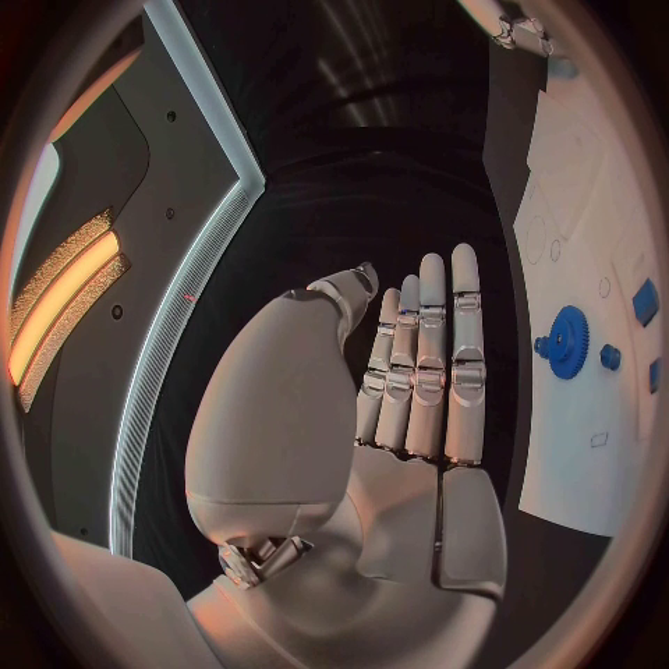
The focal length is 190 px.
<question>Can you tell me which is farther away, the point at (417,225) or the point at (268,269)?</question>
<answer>The point at (268,269), it's more distant.</answer>
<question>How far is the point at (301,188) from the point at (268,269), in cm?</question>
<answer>That's roughly 55cm.</answer>
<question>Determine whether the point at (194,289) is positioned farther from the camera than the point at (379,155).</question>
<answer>yes</answer>
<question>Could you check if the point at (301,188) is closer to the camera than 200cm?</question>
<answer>yes</answer>
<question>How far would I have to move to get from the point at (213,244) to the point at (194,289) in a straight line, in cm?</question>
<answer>32cm or so.</answer>
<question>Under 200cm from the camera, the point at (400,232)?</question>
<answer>yes</answer>
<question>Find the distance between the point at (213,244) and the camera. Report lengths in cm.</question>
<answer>Depth: 126cm.</answer>
